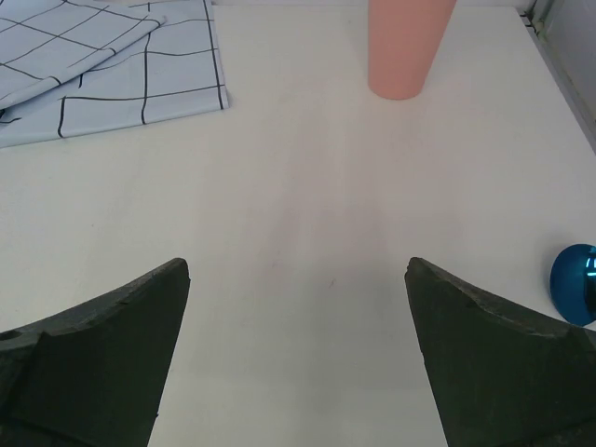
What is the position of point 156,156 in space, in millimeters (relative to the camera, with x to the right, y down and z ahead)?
(-139, -64, 350)

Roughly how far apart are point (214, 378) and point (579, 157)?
0.367 m

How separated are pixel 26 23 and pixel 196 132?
38.4 centimetres

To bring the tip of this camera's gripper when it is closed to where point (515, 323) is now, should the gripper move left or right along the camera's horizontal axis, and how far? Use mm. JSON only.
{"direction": "right", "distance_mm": 50}

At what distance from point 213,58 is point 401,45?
0.236 m

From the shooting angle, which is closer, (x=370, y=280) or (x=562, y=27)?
(x=370, y=280)

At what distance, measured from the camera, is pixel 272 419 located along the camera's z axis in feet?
0.705

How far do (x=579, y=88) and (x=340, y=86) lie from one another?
27.8 centimetres

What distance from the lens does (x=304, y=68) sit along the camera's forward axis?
1.418 ft

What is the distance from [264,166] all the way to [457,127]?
19.7 centimetres

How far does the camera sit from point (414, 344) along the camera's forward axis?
238 mm

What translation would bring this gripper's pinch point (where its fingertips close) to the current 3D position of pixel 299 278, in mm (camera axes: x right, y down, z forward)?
(1, 24, 120)

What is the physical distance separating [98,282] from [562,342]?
0.288m

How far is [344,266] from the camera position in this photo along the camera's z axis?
274 millimetres

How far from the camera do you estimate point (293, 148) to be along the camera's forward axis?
0.350 meters

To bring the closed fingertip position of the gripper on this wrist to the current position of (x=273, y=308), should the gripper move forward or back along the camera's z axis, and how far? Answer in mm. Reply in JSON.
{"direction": "forward", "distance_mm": 106}

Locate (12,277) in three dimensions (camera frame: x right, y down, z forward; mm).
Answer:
(-221, 42, 276)

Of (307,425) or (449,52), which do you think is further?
(449,52)

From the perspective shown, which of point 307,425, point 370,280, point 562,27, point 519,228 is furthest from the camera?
point 562,27

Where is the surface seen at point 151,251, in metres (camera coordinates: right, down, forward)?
(-0.118, 0.022, 0.286)

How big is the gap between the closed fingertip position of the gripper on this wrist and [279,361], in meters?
0.112

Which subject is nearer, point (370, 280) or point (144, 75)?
point (370, 280)

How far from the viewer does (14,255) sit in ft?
0.945

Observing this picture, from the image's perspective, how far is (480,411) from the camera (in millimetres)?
89

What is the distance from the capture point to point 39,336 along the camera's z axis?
72 millimetres

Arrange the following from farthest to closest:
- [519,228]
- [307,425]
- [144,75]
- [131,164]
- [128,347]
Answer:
[144,75], [131,164], [519,228], [307,425], [128,347]

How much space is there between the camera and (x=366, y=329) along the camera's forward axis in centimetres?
24.5
